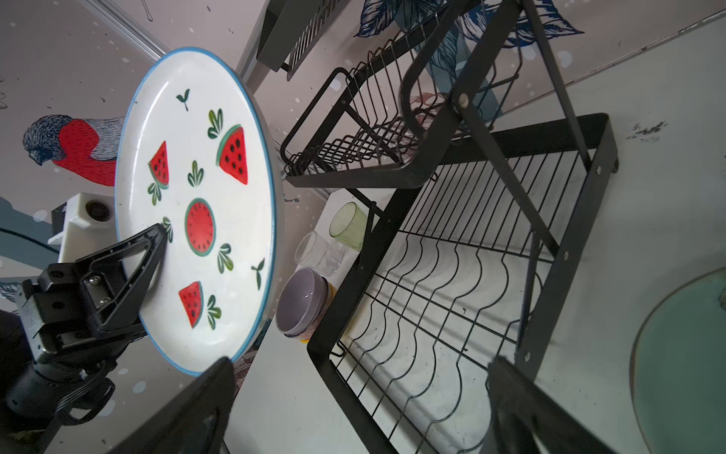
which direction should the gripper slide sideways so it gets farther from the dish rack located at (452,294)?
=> Left.
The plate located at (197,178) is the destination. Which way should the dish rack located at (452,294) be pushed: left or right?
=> Left.
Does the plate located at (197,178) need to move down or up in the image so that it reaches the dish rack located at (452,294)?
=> Down.
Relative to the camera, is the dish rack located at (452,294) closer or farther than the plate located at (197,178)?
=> Farther.
